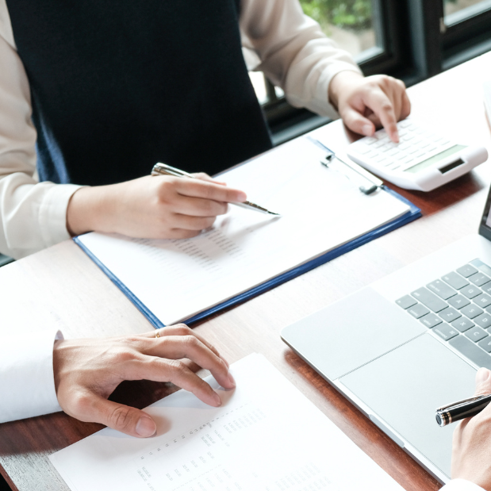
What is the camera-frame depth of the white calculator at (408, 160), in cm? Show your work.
Edge pixels: (347, 148), (487, 158)
Actual span across the view: about 23.0 cm
Span in the image = sqrt((487 - 347)^2 + (158 - 148)^2) = 140 px
Focal length: about 710 px
Depth = focal length * actual span / span in the image = 710 * 23.0 / 140 = 116.6 cm
